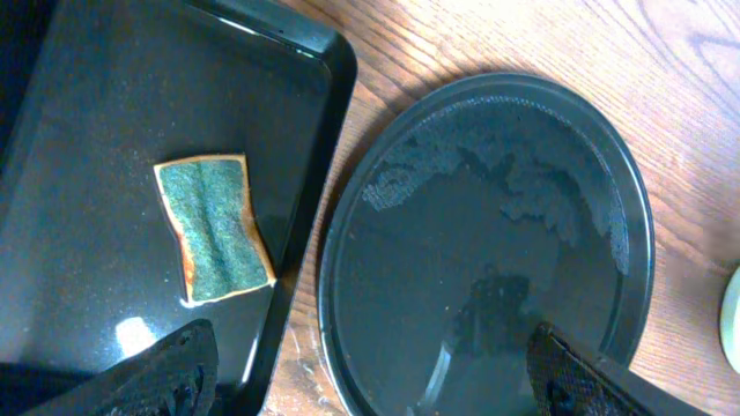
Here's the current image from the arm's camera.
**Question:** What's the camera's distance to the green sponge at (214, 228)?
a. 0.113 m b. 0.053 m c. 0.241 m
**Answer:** c. 0.241 m

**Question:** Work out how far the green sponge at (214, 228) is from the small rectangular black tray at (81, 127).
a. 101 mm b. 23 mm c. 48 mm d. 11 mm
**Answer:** a. 101 mm

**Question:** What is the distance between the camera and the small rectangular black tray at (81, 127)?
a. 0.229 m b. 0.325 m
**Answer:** a. 0.229 m

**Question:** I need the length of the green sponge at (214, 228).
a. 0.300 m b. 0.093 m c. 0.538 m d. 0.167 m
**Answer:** b. 0.093 m

